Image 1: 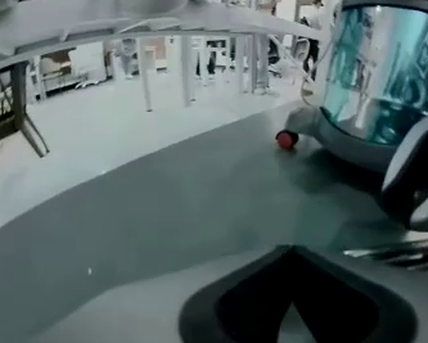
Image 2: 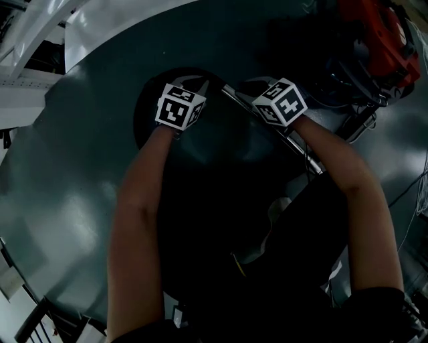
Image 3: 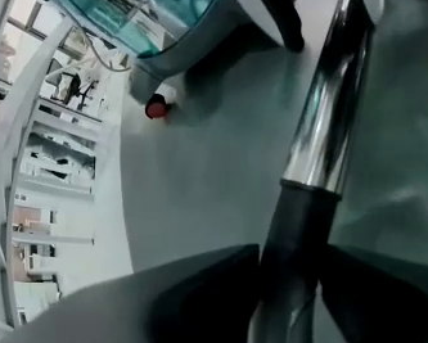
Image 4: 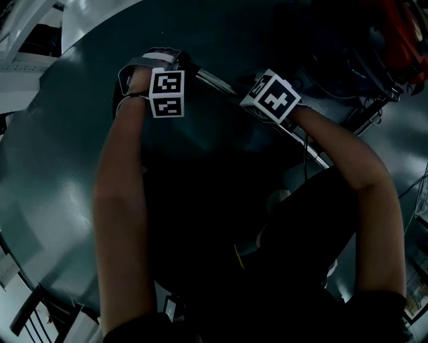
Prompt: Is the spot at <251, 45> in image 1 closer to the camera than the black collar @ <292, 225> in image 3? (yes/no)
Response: No.

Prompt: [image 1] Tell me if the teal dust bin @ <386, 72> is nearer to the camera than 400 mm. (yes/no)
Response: Yes.

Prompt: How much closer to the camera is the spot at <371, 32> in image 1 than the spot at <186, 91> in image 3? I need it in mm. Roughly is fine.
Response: 216 mm.

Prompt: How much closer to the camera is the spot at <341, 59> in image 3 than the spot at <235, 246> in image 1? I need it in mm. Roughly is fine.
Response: 151 mm.

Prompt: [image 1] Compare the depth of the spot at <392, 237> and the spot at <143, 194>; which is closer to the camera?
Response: The spot at <392, 237>.

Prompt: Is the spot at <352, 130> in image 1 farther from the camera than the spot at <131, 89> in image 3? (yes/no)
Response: No.

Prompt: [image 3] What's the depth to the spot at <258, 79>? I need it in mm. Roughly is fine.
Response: 260 mm.

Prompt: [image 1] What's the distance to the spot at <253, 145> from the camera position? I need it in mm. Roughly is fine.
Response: 460 mm.

